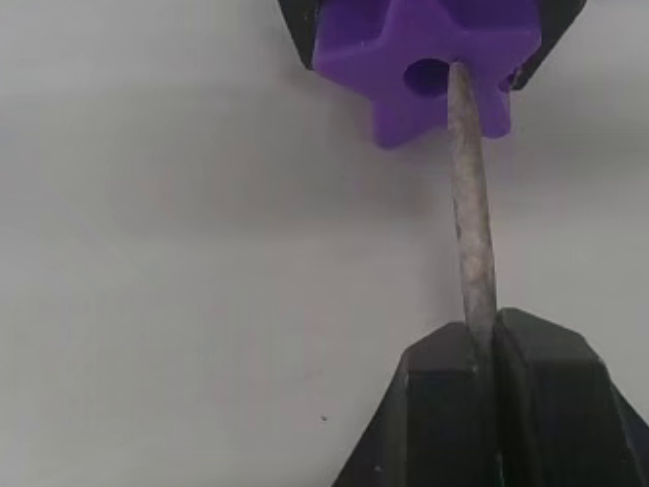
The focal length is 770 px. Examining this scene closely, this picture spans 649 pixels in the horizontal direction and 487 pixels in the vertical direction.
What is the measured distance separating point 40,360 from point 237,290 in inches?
1.20

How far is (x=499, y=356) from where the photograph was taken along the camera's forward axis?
0.292ft

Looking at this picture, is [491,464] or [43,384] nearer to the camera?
[491,464]

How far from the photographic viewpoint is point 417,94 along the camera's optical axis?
4.67 inches

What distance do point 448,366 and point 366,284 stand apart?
42 millimetres

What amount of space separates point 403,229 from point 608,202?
0.034 metres

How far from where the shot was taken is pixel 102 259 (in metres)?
0.126

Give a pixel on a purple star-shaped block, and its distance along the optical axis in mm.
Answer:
(429, 6), 104 mm

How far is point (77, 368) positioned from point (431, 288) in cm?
5.4

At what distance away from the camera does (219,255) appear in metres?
0.124

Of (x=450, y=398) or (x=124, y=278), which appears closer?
(x=450, y=398)

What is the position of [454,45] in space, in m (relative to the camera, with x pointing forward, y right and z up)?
(0.109, 0.019, 0.028)

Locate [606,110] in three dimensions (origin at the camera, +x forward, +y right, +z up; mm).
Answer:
(132, 50, 24)

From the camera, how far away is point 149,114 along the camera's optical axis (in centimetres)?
13.9

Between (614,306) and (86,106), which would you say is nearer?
(614,306)

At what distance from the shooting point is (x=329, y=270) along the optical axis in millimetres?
121

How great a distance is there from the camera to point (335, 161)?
131 mm

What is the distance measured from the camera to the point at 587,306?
11.4cm
